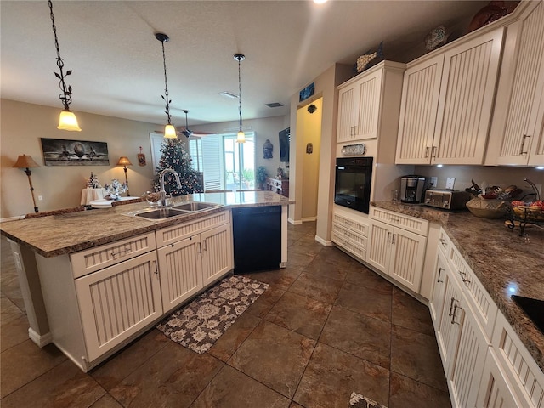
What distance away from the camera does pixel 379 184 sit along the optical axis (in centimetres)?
262

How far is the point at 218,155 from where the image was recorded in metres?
7.13

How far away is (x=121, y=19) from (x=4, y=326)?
9.69ft

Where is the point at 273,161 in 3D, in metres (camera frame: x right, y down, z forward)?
(0.04, -1.23, 6.21)

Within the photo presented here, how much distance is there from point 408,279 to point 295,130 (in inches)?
130

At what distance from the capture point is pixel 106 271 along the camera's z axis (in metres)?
1.44

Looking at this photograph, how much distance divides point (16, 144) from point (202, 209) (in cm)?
516

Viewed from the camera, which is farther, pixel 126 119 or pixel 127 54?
pixel 126 119

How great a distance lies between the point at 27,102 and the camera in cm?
452

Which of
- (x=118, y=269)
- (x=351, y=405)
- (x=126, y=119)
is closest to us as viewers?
(x=351, y=405)

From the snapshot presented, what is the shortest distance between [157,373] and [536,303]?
1997 mm

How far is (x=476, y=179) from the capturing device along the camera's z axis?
2148 mm

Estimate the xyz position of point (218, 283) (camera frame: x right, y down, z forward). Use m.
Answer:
(-0.63, 0.93, 2.53)

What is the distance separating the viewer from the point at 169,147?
17.7ft

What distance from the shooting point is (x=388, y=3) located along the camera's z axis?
73.7 inches

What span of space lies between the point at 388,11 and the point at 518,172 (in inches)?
71.5

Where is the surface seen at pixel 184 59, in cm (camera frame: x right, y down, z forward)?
(-112, -186, 279)

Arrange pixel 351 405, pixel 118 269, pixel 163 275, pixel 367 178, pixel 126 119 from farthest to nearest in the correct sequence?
pixel 126 119 → pixel 367 178 → pixel 163 275 → pixel 118 269 → pixel 351 405

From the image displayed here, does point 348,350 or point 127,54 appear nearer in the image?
point 348,350

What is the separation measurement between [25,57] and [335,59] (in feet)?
12.6

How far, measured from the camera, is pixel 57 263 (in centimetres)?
138

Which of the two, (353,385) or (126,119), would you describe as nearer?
(353,385)

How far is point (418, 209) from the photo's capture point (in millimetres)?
2172
